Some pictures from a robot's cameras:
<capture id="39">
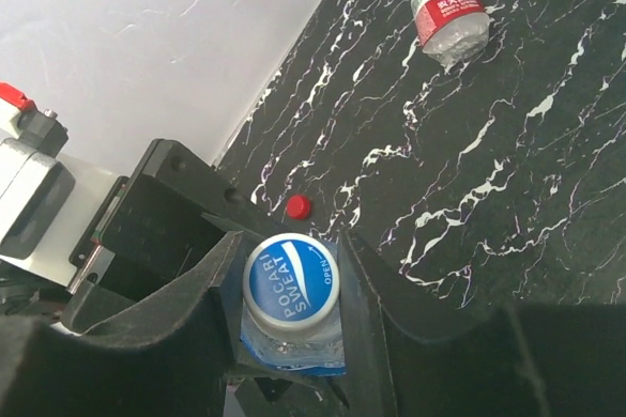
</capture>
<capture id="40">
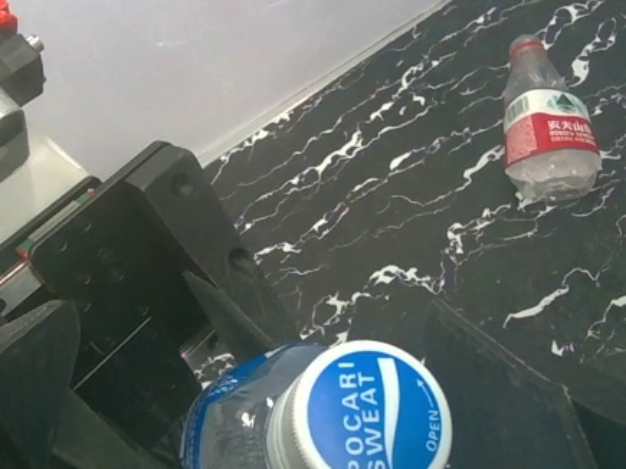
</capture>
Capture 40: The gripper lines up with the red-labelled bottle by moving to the right.
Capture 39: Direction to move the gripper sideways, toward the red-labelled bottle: right.
